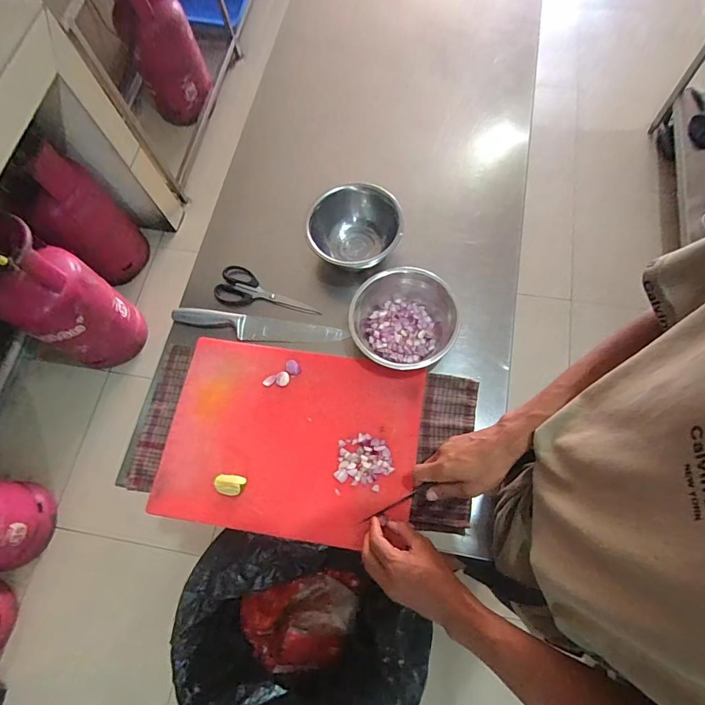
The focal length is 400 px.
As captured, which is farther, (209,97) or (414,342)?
(209,97)

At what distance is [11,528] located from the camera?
4.161 ft

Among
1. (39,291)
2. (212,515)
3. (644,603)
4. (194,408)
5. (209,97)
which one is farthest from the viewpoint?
(209,97)

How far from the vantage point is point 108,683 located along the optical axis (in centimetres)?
132.2

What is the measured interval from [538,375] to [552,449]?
4.877 ft

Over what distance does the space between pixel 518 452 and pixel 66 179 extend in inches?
67.77

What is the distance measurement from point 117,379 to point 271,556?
1.142 m

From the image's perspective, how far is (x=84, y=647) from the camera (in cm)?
133.2

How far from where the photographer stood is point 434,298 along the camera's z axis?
68.8 centimetres

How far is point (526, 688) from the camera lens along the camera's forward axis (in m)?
0.369

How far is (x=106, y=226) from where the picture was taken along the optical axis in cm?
166.9

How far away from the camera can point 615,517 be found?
298 mm

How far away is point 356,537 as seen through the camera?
0.550 meters

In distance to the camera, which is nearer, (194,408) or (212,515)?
(212,515)

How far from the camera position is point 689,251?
368mm

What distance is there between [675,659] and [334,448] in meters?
0.443

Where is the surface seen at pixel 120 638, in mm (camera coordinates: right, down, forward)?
(-831, 1036, 1374)

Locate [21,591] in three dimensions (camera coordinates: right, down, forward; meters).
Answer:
(-1.106, 0.808, 1.309)

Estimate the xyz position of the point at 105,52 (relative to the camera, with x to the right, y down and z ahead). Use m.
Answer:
(-1.242, -1.492, 2.222)

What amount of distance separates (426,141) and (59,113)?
45.99 inches

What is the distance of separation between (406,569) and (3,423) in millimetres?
1815

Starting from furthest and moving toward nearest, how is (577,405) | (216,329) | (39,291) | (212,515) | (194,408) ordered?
(39,291), (216,329), (194,408), (212,515), (577,405)
